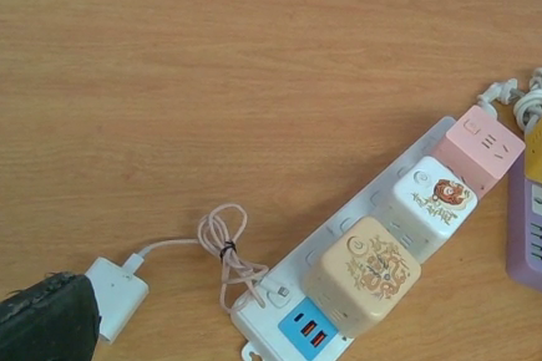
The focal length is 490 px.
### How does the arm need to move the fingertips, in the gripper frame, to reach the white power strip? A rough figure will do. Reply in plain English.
The TCP reaches the white power strip after a tool-frame translation of 38 mm left, 212 mm down and 163 mm forward.

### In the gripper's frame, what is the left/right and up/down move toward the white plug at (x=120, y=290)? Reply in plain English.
The in-plane displacement from the gripper axis to the white plug at (x=120, y=290) amounts to 141 mm left and 172 mm down.

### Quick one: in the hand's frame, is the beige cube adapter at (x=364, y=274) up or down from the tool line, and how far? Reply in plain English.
The gripper's vertical error to the beige cube adapter at (x=364, y=274), expressed in its own frame, is 152 mm down.

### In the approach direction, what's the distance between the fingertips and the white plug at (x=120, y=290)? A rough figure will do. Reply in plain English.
Ignoring sideways offset, the white plug at (x=120, y=290) is ahead of the fingertips along the gripper's pointing direction by 178 mm.

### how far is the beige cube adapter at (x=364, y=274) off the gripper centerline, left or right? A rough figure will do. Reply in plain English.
The horizontal offset in the image from the tool tip to the beige cube adapter at (x=364, y=274) is 26 mm right.

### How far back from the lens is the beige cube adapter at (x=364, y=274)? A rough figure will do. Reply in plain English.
From the viewpoint of this photo, the beige cube adapter at (x=364, y=274) is 319 mm away.

